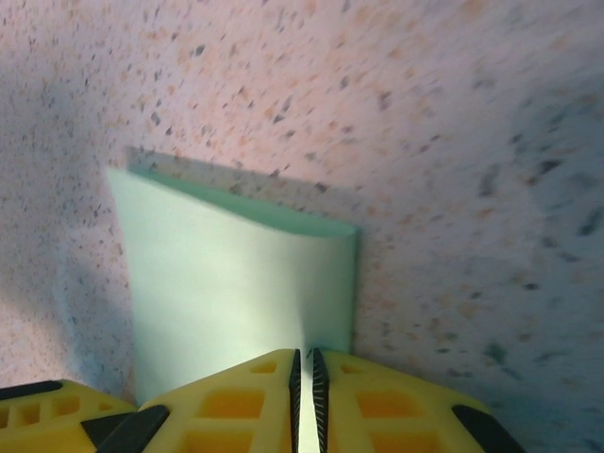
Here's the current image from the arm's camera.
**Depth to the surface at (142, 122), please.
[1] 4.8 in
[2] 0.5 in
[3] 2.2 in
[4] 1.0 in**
1

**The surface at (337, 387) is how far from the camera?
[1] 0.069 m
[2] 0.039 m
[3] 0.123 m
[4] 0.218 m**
1

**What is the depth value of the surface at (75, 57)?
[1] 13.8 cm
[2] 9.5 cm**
1

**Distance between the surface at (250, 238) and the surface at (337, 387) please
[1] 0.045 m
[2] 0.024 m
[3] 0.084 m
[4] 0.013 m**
1

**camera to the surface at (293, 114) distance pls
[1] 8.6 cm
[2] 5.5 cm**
1

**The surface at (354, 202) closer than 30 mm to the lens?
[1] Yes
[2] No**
2

